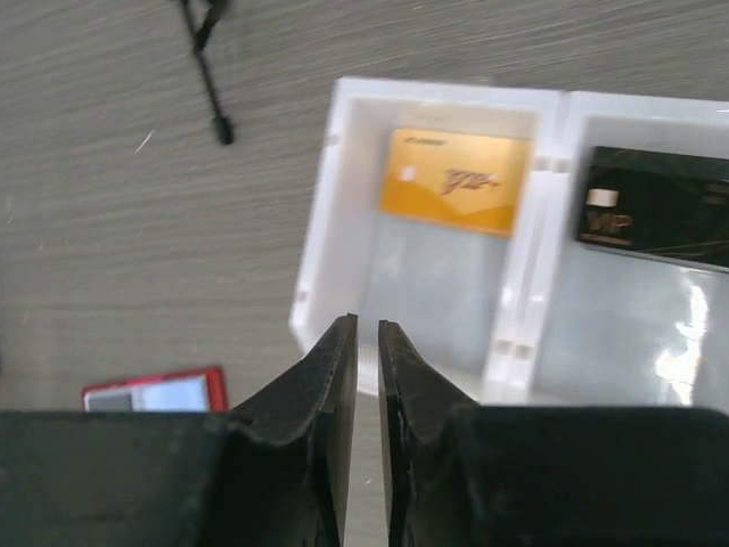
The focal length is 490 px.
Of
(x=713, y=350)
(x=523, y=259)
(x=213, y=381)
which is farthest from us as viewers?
(x=213, y=381)

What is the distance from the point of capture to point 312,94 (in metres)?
0.367

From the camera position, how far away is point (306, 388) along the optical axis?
3.60 inches

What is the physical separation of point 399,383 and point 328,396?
0.014 metres

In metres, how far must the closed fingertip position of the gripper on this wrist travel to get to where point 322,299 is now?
0.147

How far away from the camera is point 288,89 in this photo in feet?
1.232

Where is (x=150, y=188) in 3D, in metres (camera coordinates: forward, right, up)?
(0.427, -0.184, 0.073)

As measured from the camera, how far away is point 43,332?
1.563ft

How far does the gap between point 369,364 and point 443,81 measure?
0.192 metres

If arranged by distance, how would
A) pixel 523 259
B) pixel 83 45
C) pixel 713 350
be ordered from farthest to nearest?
pixel 83 45, pixel 713 350, pixel 523 259

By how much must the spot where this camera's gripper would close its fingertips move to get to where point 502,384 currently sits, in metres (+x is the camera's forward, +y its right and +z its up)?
(0.082, 0.066, -0.035)

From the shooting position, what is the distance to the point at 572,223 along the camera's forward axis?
27.8cm

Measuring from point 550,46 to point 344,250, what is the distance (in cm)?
18.0

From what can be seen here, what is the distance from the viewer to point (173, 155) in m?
0.418

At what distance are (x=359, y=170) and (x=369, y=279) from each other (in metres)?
0.081

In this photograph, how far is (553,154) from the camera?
0.744 ft

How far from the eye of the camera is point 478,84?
0.319m

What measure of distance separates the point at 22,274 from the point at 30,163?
11.0cm

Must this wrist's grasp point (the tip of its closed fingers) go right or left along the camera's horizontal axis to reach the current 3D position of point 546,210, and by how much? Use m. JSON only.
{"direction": "right", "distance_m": 0.085}

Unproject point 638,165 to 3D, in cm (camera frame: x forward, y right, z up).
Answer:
(25.6, 14.4, 5.7)

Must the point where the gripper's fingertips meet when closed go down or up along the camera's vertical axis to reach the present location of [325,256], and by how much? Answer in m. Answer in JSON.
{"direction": "up", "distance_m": 0.027}

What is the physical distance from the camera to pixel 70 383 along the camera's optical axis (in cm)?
46.0

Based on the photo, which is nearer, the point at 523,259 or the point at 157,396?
the point at 523,259

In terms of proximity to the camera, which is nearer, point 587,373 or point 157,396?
point 587,373

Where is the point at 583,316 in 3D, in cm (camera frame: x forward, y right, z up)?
(29.1, 13.1, -2.6)

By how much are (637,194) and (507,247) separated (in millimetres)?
79

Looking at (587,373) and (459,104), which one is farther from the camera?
(587,373)
